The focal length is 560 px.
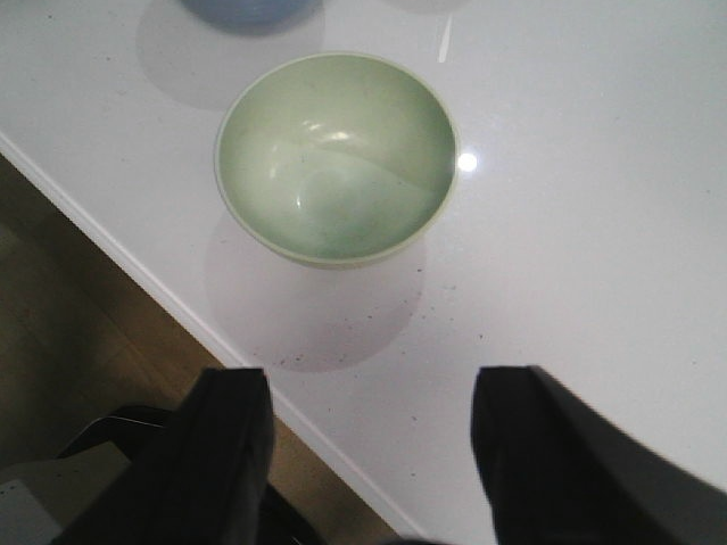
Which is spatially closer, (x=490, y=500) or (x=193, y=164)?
(x=490, y=500)

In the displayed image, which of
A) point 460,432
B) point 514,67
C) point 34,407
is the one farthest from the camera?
point 34,407

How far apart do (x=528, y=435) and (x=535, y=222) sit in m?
0.287

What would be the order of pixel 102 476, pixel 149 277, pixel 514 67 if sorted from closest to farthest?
pixel 149 277, pixel 514 67, pixel 102 476

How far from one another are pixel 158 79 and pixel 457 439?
316 mm

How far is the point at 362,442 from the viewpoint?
0.314 m

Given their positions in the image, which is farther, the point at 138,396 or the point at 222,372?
the point at 138,396

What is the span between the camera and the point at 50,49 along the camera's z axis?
0.407 metres

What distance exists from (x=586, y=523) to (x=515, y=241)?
0.958ft

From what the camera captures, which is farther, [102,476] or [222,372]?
[102,476]

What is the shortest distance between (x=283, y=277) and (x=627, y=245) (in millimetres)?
217

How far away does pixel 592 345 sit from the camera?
33.4cm

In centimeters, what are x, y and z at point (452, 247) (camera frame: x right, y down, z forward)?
(5.6, -1.6, 35.4)

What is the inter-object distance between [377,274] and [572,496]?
0.881 feet

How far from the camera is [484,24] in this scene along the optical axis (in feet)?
1.376

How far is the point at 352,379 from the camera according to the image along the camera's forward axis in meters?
0.326

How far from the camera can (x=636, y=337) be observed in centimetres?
33.6

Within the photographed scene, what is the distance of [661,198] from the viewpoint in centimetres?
36.8

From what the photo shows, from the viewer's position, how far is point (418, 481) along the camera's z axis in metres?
0.307

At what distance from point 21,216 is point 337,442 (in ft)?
4.243

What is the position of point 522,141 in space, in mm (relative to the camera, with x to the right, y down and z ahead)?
(109, -89, 383)

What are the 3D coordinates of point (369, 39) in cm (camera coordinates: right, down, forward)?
(0.4, -17.3, 41.4)

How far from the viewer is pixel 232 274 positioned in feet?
1.139
